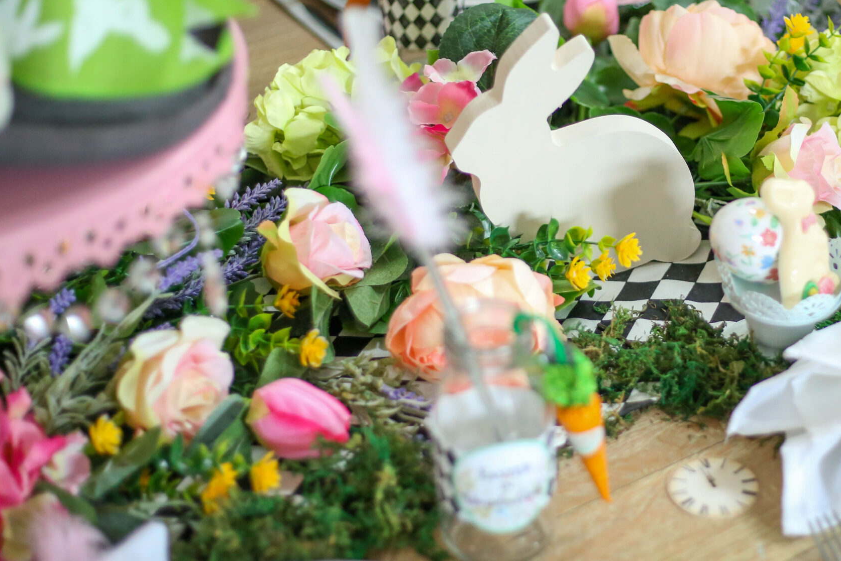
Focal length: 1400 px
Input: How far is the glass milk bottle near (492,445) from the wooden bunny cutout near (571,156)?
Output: Measured point to point, the glass milk bottle near (492,445) and the wooden bunny cutout near (571,156) are 24.8 cm apart.
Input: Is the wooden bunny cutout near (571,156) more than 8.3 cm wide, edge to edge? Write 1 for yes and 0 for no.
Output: 1
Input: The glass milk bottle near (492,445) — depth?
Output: Along the camera's viewing axis, the glass milk bottle near (492,445) is 69.1 cm out.
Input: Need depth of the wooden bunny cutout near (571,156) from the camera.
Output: The camera sees the wooden bunny cutout near (571,156) at a depth of 88.3 cm.
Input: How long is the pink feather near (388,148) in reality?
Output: The real-world length of the pink feather near (388,148) comes to approximately 10.8 cm.
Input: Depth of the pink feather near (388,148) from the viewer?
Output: The scene depth at the pink feather near (388,148) is 60.0 cm.
